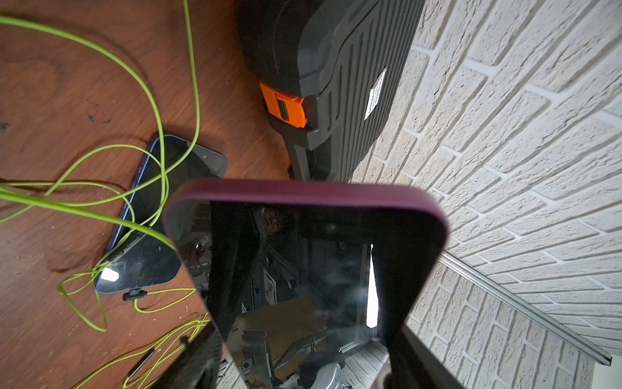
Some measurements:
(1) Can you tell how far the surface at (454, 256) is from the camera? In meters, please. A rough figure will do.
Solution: 0.77 m
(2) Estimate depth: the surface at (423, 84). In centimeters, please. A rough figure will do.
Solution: 43 cm
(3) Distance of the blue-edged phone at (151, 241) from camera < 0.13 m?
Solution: no
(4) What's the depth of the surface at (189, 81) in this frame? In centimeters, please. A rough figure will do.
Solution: 17 cm
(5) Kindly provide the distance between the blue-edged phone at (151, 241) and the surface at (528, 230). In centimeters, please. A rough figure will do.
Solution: 74 cm
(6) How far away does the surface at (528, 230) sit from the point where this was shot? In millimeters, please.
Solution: 511 mm
